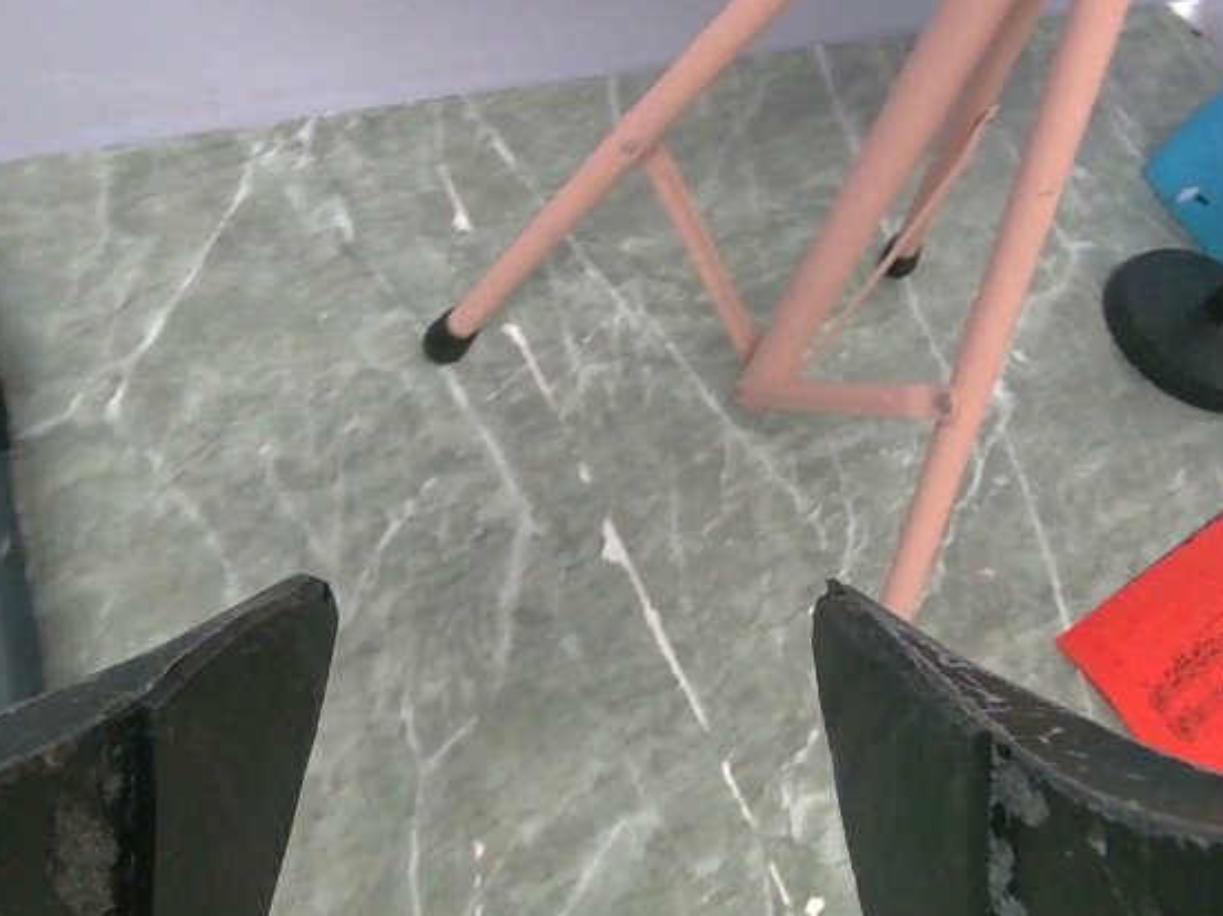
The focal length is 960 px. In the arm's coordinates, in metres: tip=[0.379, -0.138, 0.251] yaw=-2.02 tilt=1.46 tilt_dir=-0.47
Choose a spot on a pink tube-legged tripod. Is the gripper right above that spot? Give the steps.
Pink tube-legged tripod: at (941, 101)
Spot straight below the gripper: (471, 878)
Error right in the picture ~ 0.113 m
Error up in the picture ~ 0.193 m
Picture right, in the arm's axes = (cos(yaw), sin(yaw)) = (cos(-2.02), sin(-2.02)) = (-0.434, -0.901)
Picture up, in the arm's axes = (-sin(yaw), cos(yaw)) = (0.901, -0.434)
Move = error right * picture right + error up * picture up = 0.113 * (-0.434, -0.901) + 0.193 * (0.901, -0.434) = (0.125, -0.186) m
New position = tip + move = (0.379, -0.138) + (0.125, -0.186) = (0.504, -0.324) m
Distance to move = sqrt(0.125**2 + (-0.186)**2) = 0.224 m
Lined up (within 0.02 m)? 0.224 >= 0.02, so no
